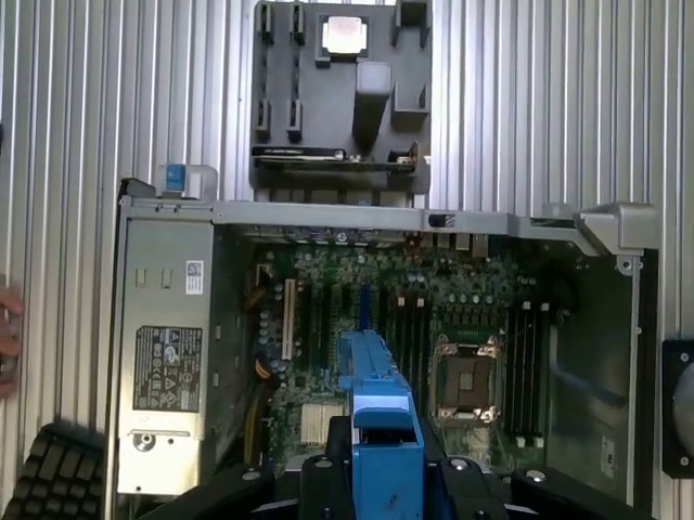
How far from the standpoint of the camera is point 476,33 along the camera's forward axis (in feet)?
1.627

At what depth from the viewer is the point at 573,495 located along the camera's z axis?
8.8 cm

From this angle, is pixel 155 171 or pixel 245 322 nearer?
pixel 245 322

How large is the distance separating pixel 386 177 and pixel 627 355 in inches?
11.46

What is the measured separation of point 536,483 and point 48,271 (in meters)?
0.553

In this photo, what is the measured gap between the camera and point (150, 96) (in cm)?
48.9

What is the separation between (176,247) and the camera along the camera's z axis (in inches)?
12.70

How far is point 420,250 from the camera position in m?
0.470

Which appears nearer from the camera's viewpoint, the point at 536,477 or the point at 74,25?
the point at 536,477

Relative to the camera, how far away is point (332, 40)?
1.551 ft

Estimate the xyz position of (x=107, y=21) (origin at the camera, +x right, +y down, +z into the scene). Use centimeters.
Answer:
(-27.8, -28.5, 49.2)

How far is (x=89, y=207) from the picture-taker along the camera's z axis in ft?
1.595

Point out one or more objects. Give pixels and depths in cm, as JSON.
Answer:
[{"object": "blue bracket", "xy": [380, 417], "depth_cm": 11.2}, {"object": "motherboard", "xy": [433, 315], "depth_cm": 47.1}, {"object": "grey tray", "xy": [335, 98], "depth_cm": 48.5}, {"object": "power supply", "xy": [163, 368], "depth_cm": 32.2}]

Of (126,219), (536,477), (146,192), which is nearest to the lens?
(536,477)

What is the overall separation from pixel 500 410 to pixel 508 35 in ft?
1.419

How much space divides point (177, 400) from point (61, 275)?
0.279 m

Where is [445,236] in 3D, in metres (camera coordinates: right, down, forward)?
(0.105, -0.030, 0.455)

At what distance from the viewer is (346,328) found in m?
0.470
